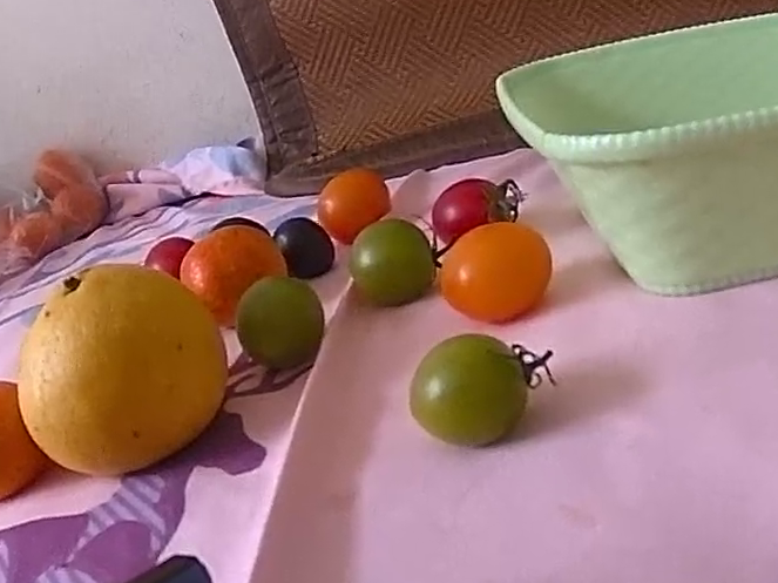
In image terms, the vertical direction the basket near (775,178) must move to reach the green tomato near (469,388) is down.
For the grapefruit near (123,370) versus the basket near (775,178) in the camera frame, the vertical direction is down.
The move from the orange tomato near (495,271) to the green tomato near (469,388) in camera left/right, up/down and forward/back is 0.6 cm left, 3.2 cm down and 5.5 cm back.
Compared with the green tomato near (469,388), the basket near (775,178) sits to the right in the photo.
